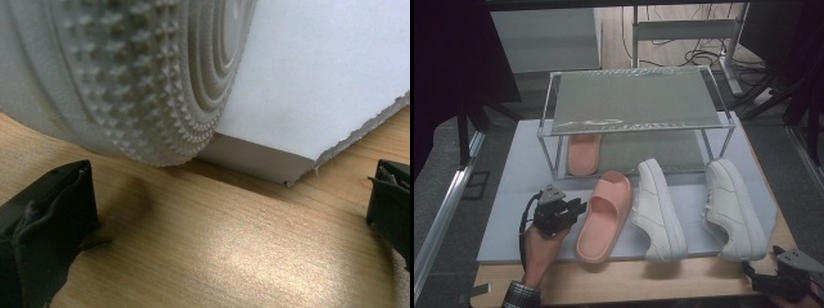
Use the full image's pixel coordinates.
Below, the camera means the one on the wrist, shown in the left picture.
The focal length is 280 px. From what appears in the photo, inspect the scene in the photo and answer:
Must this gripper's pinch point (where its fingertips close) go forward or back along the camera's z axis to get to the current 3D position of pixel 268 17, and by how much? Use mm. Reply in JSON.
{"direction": "forward", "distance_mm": 31}

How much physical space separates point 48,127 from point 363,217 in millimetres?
103

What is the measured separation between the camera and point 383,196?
0.076m

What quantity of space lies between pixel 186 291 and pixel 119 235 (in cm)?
3.0

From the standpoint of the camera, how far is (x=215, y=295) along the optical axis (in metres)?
0.086

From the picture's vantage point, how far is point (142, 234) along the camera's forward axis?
98 mm

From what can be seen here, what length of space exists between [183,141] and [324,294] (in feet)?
0.218

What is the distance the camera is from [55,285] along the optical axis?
65 mm

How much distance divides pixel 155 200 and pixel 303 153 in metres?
0.056

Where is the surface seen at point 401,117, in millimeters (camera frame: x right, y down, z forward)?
(91, -17, 128)

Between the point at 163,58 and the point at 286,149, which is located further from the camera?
the point at 286,149

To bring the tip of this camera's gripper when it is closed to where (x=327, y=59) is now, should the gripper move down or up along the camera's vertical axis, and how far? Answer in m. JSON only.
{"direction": "up", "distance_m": 0.048}

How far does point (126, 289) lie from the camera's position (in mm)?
88

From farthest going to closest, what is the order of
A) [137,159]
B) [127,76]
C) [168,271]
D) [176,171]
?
[176,171], [168,271], [137,159], [127,76]

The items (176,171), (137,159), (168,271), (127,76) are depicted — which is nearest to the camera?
(127,76)

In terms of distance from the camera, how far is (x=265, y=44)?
12.9cm

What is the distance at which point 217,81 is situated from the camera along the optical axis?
0.072m

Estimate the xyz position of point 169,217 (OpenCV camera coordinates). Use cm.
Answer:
(-1.3, 2.3, 10.1)

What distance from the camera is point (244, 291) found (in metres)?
0.087

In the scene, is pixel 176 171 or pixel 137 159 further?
pixel 176 171

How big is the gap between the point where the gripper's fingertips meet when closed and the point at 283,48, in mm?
63

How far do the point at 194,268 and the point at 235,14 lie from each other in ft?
0.253

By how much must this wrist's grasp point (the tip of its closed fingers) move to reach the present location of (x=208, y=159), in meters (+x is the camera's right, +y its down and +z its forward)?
(-0.008, -0.004, 0.001)

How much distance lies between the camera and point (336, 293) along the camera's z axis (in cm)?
8.6

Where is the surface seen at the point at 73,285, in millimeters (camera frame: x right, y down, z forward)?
(-42, 42, 88)

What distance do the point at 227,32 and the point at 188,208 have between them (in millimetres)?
62

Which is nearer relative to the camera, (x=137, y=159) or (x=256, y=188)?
(x=137, y=159)
